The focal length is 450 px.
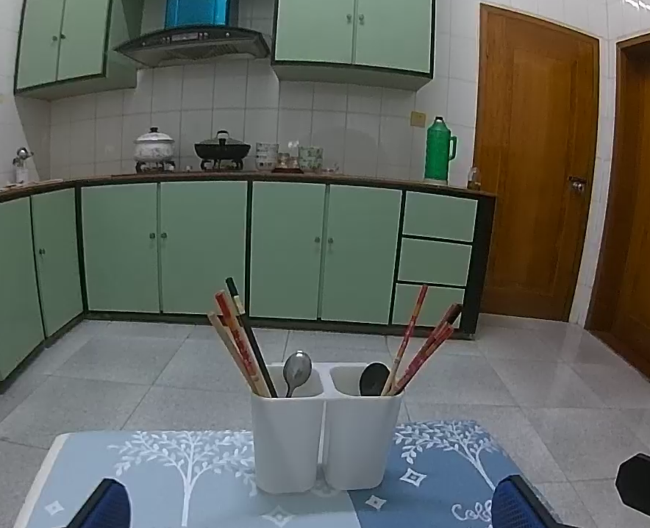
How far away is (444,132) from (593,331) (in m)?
1.70

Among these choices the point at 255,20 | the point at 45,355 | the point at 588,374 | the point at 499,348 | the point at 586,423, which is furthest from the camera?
the point at 255,20

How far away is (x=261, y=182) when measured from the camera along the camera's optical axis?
2.11 m

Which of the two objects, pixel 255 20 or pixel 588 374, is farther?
pixel 255 20

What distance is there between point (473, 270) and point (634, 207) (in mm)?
1349

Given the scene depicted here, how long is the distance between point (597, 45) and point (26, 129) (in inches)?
143.94

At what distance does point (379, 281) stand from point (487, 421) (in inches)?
35.92

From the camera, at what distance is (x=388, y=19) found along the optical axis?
2.01 meters

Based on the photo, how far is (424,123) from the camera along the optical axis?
2.55 meters

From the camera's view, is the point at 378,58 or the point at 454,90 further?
the point at 454,90

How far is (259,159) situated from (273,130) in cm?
43.9

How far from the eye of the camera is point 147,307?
7.382ft

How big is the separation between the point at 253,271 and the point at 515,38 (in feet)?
7.08

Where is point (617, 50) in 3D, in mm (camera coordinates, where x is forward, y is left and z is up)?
(2269, -1886, 1512)

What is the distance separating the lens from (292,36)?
203.4 cm

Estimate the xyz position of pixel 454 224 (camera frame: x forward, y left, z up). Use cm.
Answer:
(214.2, -62.9, 20.6)

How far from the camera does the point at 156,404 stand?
1.48 m

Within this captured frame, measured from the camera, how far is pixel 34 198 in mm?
1712

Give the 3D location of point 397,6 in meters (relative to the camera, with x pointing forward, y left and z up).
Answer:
(1.991, -0.363, 1.319)

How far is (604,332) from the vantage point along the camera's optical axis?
8.527 feet

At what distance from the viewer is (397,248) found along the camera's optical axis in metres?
2.17

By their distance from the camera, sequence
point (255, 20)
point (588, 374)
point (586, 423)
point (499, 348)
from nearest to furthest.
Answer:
point (586, 423), point (588, 374), point (499, 348), point (255, 20)

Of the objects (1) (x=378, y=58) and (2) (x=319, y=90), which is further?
(2) (x=319, y=90)
